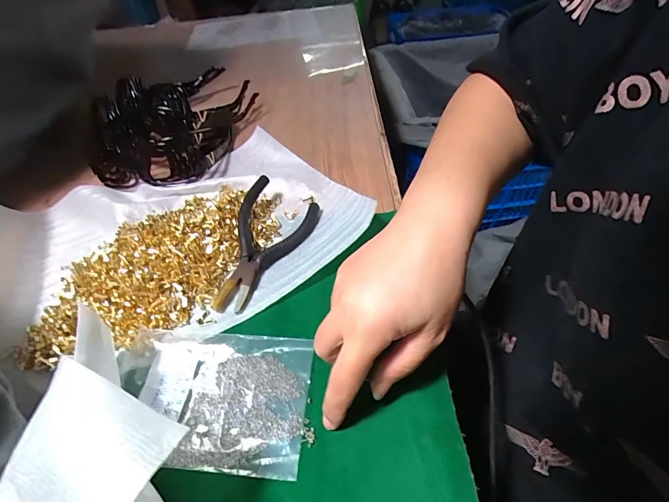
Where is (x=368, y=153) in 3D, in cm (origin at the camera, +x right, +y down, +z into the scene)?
(4.3, -12.5, 47.4)

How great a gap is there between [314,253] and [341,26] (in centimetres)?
75.4

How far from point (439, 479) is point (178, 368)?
0.187 m

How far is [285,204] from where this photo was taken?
409 mm

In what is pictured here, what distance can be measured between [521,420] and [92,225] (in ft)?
1.484

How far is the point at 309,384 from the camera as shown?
0.264m

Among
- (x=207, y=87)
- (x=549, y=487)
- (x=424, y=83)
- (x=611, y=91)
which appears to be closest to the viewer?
(x=611, y=91)

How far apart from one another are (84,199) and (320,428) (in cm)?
36.3

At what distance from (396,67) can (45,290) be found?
100.0cm

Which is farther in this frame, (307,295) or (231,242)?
(231,242)

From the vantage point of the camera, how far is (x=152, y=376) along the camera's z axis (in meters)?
0.260

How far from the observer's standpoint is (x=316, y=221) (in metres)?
0.381

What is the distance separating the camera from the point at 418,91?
1071mm

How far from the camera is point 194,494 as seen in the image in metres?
0.222

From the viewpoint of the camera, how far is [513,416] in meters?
0.292

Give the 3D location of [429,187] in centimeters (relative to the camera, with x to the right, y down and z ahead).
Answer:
(6.2, -4.2, 24.4)

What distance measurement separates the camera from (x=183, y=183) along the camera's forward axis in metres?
0.429

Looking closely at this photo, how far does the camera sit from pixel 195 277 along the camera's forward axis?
0.330m

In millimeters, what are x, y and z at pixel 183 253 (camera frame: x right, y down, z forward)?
(-138, 2, 338)

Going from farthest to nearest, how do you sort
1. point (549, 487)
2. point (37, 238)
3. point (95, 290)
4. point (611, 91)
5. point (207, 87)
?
point (207, 87)
point (37, 238)
point (95, 290)
point (549, 487)
point (611, 91)

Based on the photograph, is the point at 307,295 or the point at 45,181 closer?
the point at 307,295

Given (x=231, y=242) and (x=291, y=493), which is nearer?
(x=291, y=493)

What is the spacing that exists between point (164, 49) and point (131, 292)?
2.360ft
